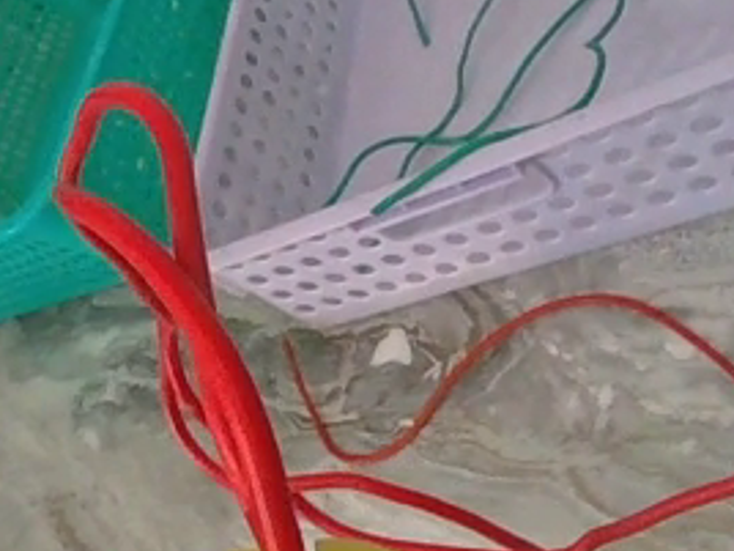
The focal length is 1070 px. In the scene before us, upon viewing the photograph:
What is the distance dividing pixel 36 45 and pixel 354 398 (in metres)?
0.478

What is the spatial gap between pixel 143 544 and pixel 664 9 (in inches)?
12.94

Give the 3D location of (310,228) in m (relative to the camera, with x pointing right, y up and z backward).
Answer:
(-0.021, 0.017, -0.390)

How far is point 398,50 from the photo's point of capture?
1.796 feet

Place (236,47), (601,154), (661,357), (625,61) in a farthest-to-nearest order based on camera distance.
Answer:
(236,47) → (625,61) → (661,357) → (601,154)

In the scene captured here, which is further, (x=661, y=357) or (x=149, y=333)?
(x=149, y=333)

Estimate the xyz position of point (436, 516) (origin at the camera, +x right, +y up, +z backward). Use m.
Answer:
(0.025, -0.087, -0.399)

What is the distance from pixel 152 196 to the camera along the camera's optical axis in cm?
57.2

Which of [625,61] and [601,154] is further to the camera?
[625,61]

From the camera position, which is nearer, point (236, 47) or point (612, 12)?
point (612, 12)

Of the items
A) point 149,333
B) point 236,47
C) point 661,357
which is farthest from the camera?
point 149,333

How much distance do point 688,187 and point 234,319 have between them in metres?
0.249

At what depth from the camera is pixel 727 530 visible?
330 millimetres

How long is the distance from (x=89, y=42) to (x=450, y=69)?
1.368ft

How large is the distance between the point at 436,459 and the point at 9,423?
0.323m

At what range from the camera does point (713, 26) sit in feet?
1.376

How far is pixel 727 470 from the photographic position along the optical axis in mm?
339

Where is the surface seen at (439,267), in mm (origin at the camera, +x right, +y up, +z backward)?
(28, 4, -422)

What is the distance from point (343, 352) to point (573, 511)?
0.139m

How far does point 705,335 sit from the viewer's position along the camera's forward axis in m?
0.365

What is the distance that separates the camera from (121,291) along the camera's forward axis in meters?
0.616

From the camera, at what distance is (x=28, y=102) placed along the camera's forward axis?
30.62 inches

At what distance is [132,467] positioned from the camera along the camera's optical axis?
531 mm
